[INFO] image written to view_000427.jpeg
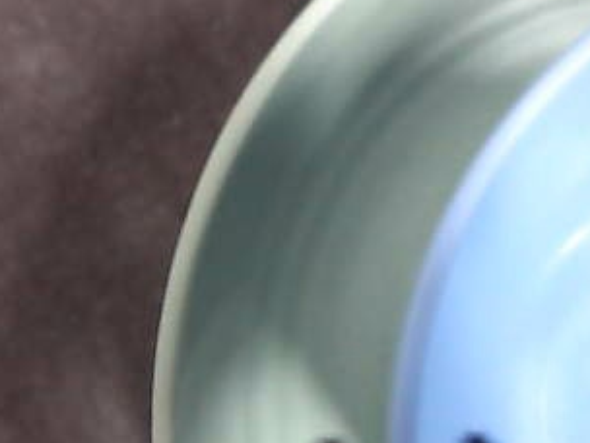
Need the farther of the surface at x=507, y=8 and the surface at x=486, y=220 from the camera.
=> surface at x=507, y=8
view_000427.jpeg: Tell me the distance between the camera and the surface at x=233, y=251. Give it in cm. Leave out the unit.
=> 14.5
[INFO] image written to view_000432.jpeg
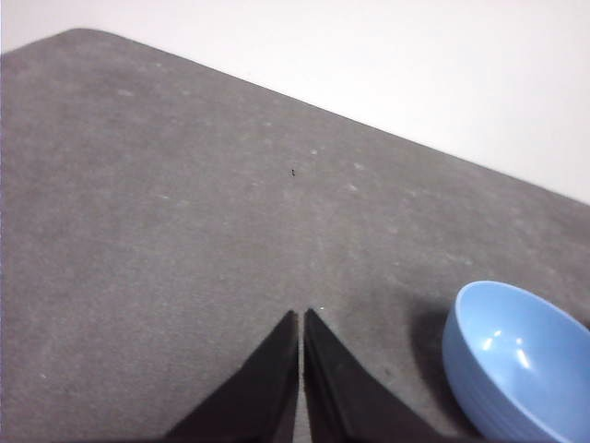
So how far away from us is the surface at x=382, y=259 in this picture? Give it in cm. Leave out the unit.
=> 39.5
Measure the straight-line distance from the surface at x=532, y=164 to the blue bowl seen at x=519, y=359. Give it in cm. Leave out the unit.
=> 56.1
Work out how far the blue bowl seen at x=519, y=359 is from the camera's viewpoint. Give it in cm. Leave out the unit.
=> 32.0
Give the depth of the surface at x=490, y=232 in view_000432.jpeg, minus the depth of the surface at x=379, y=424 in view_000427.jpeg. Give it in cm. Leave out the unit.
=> 38.4
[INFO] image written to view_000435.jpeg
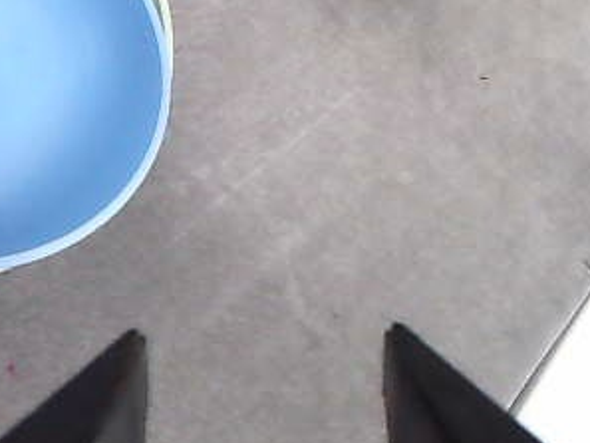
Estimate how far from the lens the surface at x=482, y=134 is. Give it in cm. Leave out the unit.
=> 44.1
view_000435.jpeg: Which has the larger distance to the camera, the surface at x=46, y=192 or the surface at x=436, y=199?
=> surface at x=436, y=199
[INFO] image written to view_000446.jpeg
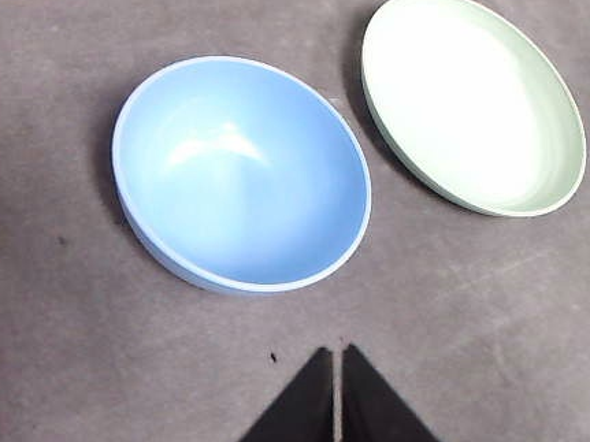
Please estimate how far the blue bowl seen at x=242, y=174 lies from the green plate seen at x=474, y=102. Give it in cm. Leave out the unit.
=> 22.3
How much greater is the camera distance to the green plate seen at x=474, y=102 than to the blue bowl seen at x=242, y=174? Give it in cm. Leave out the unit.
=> 12.1
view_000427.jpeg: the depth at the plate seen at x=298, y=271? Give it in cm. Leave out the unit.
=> 15.3
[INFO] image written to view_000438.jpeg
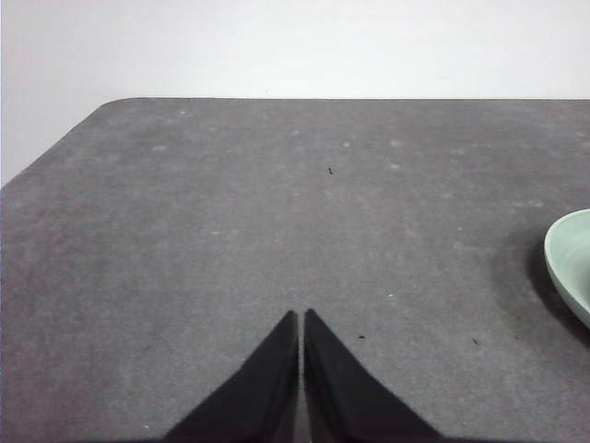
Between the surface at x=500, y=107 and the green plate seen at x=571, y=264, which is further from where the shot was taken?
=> surface at x=500, y=107
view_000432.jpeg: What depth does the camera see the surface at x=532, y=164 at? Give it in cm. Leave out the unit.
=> 77.3
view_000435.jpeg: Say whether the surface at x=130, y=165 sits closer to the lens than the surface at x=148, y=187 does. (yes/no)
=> yes
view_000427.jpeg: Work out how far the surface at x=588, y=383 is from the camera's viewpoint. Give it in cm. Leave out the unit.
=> 14.6
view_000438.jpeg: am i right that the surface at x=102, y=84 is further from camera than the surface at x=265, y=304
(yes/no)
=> yes
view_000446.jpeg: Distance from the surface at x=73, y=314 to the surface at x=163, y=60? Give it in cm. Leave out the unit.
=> 17.2
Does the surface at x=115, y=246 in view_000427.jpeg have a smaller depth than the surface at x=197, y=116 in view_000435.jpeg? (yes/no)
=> yes
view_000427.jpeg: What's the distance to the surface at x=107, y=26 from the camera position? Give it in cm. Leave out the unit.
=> 16.5
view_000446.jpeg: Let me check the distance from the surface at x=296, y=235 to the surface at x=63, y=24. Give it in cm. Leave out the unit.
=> 18.8
